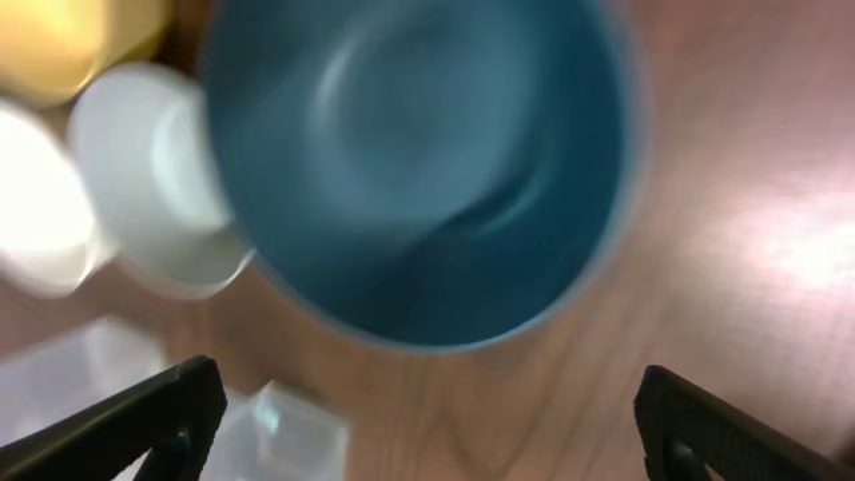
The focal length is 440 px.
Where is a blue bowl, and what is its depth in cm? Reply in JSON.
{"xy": [420, 118], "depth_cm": 21.3}
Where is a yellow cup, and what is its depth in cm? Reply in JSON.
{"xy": [67, 38], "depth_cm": 25.8}
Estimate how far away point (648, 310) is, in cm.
21.2
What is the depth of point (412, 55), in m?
0.203
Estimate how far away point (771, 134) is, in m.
0.171
